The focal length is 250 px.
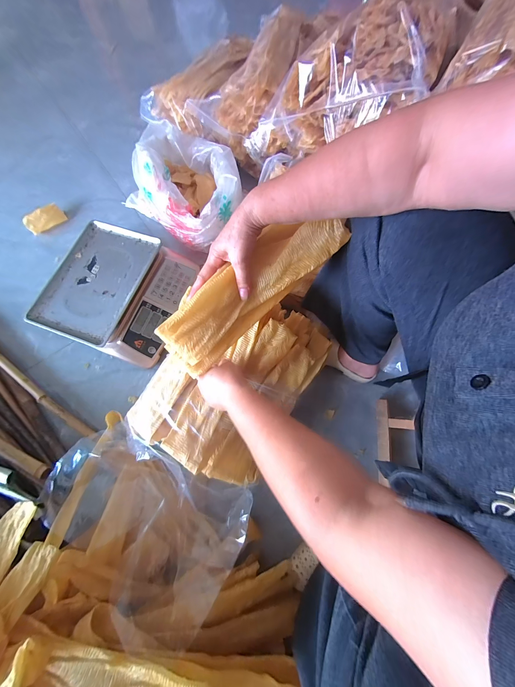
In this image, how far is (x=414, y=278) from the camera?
332 millimetres

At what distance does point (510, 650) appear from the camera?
0.383 feet

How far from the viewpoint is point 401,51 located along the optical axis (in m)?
0.502

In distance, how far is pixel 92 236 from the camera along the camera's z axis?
2.366 ft

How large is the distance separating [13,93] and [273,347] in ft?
5.701

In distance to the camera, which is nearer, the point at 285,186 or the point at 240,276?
the point at 285,186

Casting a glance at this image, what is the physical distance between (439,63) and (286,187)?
1.987 feet

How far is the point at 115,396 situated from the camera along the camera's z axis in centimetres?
68.0

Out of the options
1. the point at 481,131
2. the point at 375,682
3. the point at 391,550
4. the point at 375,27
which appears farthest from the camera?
the point at 375,27

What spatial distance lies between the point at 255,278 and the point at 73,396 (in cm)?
63.5

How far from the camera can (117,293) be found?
2.161 feet

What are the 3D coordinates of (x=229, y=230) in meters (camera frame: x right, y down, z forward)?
(-0.039, -0.159, 0.351)

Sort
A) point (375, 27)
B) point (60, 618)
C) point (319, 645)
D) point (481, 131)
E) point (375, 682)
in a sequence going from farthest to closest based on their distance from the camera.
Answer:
point (375, 27) > point (60, 618) > point (319, 645) > point (375, 682) > point (481, 131)

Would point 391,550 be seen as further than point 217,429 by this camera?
No

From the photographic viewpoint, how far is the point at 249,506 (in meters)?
0.515

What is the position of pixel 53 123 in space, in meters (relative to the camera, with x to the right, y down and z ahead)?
(-0.831, -0.893, 1.013)

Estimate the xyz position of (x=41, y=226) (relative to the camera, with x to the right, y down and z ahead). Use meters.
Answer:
(-0.713, -0.385, 0.822)

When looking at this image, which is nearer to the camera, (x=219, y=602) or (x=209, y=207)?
(x=219, y=602)

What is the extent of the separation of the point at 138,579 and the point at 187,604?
121mm

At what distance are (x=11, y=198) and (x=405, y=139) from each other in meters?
1.263

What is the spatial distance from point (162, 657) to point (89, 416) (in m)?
0.510

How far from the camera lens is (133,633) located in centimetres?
38.6

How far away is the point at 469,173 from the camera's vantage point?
0.214 m
